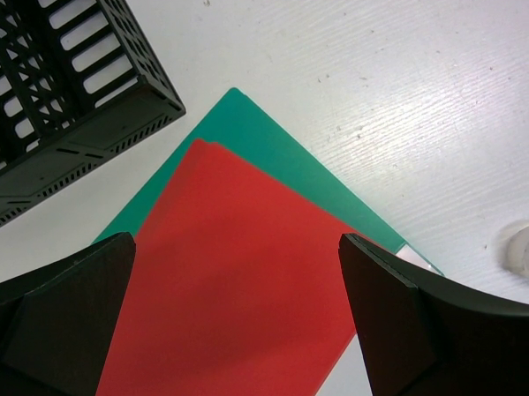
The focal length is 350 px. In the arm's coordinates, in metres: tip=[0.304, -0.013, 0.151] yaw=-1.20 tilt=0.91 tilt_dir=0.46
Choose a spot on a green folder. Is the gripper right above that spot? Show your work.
Green folder: pixel (235, 123)
Spot straight below the gripper: (263, 225)
Gap right in the image ≈ -0.025 m
Gap up in the image ≈ 0.090 m
Image right, in the arm's axes = (cos(yaw), sin(yaw)) = (cos(-1.20), sin(-1.20)) = (0.362, -0.932)
Image up, in the arm's axes = (-sin(yaw), cos(yaw)) = (0.932, 0.362)
Move = gap right * image right + gap up * image up = -0.025 * (0.362, -0.932) + 0.090 * (0.932, 0.362) = (0.075, 0.056) m
Target = tip + move = (0.304, -0.013) + (0.075, 0.056) = (0.379, 0.043) m
Distance to move = sqrt(0.075^2 + 0.056^2) = 0.094 m
Lined up (within 0.02 m)? 0.094 >= 0.02, so no
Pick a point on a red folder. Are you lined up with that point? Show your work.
Red folder: pixel (235, 319)
Spot straight below the gripper: (263, 225)
Gap right in the image ≈ -0.024 m
Gap up in the image ≈ -0.079 m
Image right, in the arm's axes = (cos(yaw), sin(yaw)) = (cos(-1.20), sin(-1.20)) = (0.362, -0.932)
Image up, in the arm's axes = (-sin(yaw), cos(yaw)) = (0.932, 0.362)
Move = gap right * image right + gap up * image up = -0.024 * (0.362, -0.932) + (-0.079) * (0.932, 0.362) = (-0.082, -0.006) m
Target = tip + move = (0.304, -0.013) + (-0.082, -0.006) = (0.222, -0.019) m
Distance to move = sqrt((-0.082)^2 + (-0.006)^2) = 0.082 m
Lined up (within 0.02 m)? 0.082 >= 0.02, so no
